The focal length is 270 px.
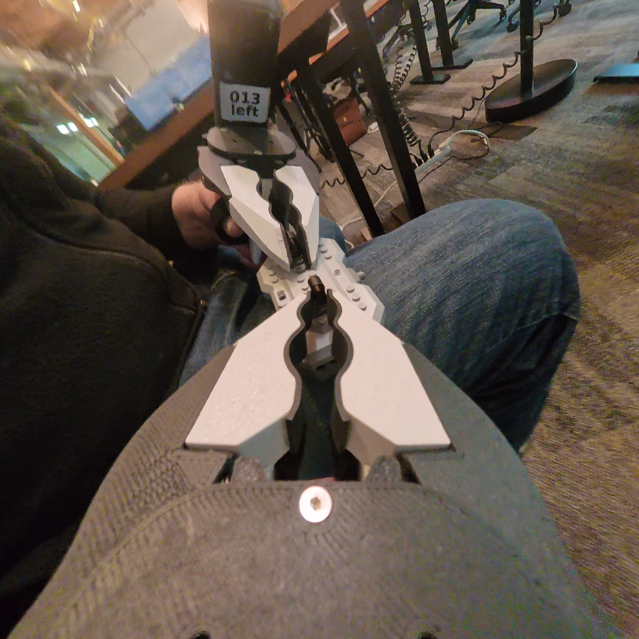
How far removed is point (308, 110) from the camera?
7.576ft

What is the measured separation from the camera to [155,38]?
16.178ft

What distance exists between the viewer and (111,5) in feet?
15.188

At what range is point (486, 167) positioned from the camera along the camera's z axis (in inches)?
50.24

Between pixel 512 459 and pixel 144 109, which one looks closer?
pixel 512 459

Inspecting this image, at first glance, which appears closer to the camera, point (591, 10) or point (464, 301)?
point (464, 301)

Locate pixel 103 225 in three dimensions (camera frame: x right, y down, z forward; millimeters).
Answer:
(-174, -75, 215)

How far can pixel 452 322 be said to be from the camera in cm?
18.6

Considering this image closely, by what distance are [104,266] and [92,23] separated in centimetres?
779.8

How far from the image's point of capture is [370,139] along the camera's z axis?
7.426 feet

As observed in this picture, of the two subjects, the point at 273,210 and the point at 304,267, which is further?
the point at 273,210

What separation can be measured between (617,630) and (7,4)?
782.5cm

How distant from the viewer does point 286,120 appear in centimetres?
229.1

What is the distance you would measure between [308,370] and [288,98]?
2.815m

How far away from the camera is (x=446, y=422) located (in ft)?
0.226

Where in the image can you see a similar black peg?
[316, 287]

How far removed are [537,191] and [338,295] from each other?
132.3cm

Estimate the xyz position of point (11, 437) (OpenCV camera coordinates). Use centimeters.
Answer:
(-14.2, 5.5, 12.4)
